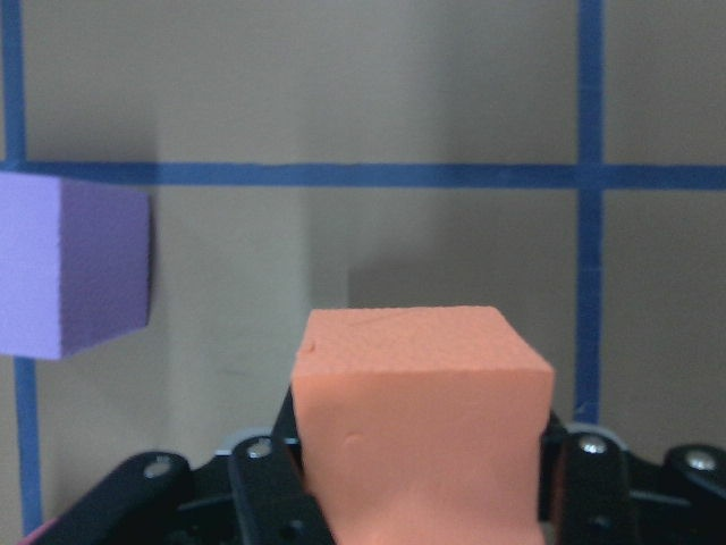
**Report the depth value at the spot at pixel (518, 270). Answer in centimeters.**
Roughly 21.5cm

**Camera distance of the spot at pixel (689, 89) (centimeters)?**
Roughly 20.5cm

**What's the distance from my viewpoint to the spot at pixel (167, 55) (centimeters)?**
Roughly 22.1cm

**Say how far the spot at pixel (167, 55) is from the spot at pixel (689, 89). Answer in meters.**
Roughly 0.210m

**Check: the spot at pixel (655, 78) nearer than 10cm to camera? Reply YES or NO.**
NO

